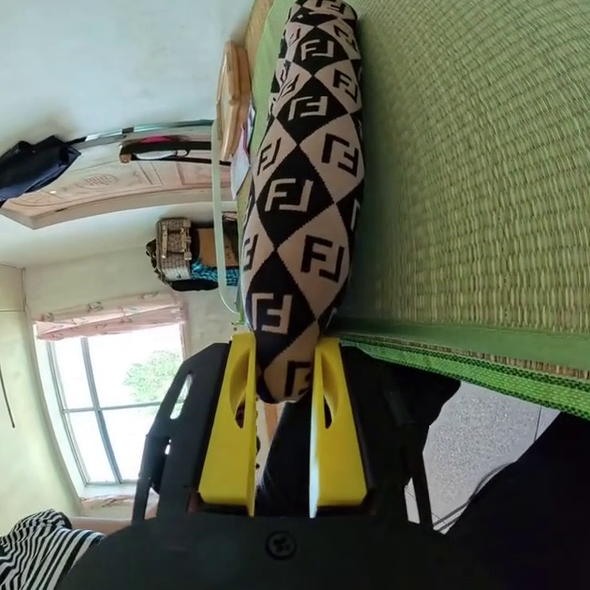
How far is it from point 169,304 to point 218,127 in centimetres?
255.8

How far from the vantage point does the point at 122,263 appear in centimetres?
307.6

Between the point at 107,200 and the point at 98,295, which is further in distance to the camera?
the point at 98,295

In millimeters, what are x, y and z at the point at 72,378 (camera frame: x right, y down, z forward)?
(-3404, 1107, 2979)

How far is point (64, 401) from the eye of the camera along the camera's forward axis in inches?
114.20

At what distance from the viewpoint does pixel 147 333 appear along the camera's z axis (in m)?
3.25

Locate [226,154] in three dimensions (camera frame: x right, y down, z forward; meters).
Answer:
(-0.296, -0.641, 1.094)

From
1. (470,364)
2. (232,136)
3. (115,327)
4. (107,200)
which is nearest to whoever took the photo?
(470,364)

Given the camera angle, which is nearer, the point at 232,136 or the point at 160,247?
the point at 232,136

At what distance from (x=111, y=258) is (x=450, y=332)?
3.88m

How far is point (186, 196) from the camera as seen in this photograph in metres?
2.33

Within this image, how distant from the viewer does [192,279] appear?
3040 millimetres

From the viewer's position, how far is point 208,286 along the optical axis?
3.16 meters

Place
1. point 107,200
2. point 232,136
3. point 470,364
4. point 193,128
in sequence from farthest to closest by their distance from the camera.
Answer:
1. point 107,200
2. point 193,128
3. point 232,136
4. point 470,364

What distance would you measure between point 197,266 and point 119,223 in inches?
39.41

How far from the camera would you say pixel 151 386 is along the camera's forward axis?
3.30m

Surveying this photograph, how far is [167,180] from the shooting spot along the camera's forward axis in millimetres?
2035

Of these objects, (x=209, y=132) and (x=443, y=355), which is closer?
(x=443, y=355)

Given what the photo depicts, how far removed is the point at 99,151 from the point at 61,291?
8.728 ft

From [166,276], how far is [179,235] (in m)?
0.49

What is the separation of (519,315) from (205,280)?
3.22 metres

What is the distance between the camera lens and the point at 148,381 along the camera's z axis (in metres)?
3.29

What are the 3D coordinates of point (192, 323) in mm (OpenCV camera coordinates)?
(-1368, 342, 3315)
